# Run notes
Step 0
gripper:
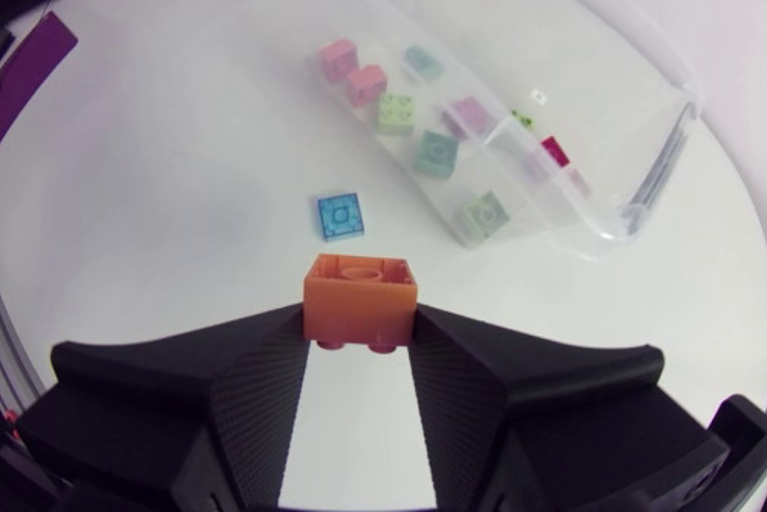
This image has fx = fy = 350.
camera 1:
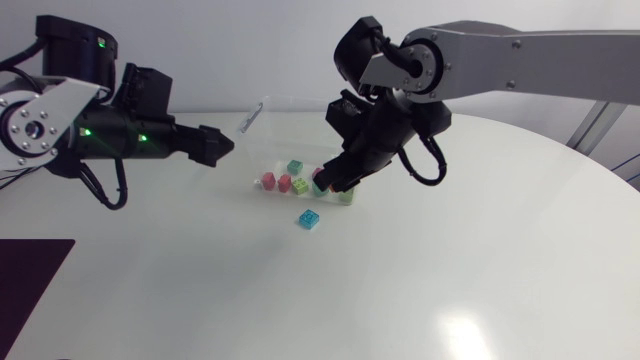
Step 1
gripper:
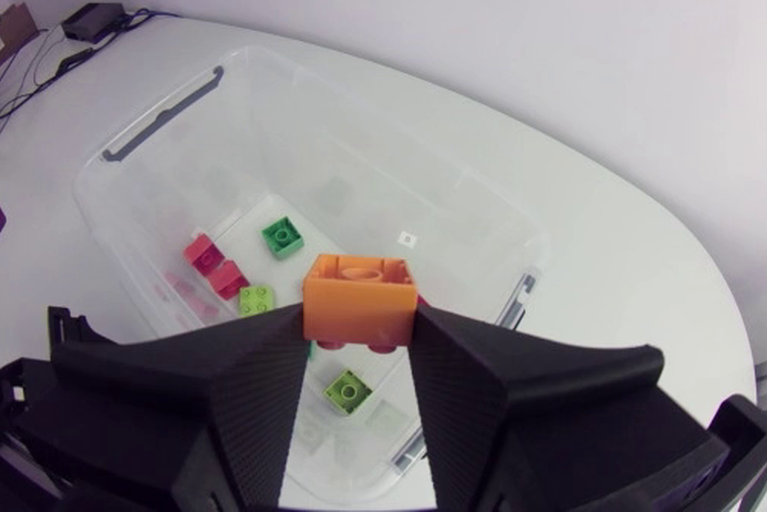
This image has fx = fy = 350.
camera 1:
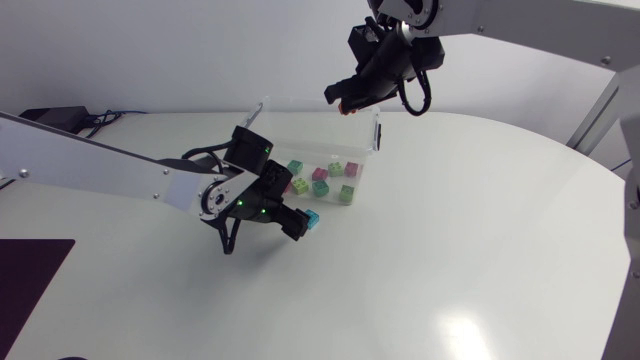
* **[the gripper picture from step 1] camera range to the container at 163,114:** 232 mm
